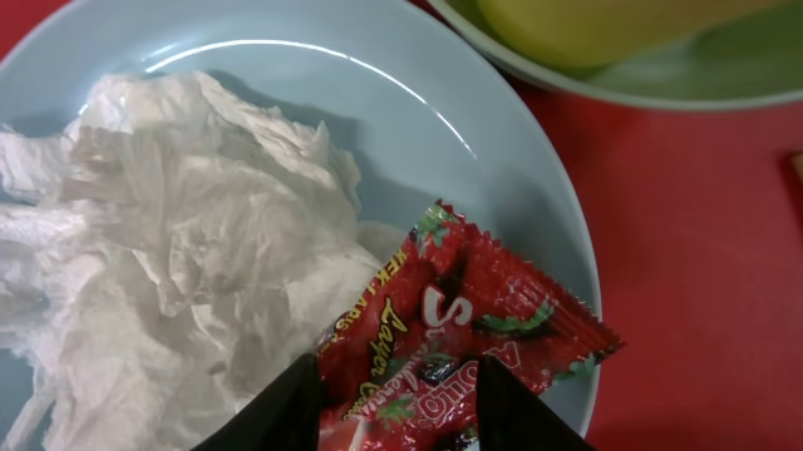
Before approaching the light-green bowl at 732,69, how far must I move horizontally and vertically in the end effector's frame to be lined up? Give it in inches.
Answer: 3.1 in to the right; 2.5 in up.
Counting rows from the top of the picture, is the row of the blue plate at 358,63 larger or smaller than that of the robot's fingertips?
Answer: Smaller.
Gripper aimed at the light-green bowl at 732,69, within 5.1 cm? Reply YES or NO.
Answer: NO.
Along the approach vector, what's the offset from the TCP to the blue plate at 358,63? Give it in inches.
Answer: 1.7 in.
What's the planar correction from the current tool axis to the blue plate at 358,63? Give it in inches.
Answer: 0.4 in to the left; 2.6 in up.
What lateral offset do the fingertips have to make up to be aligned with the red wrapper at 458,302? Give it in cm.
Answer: 1.2 cm to the right.
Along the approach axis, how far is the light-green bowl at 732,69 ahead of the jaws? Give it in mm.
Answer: 32 mm.
